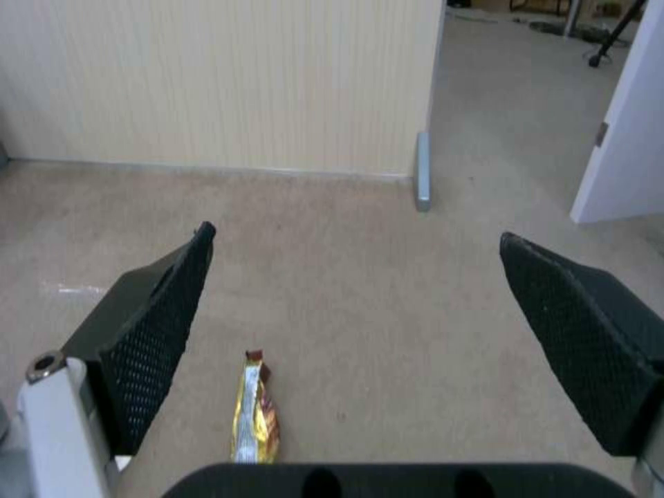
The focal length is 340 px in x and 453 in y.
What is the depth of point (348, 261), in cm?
75.2
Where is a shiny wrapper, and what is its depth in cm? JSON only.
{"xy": [254, 445], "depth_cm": 46.0}
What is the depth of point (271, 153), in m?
0.991
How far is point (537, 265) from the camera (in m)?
0.102
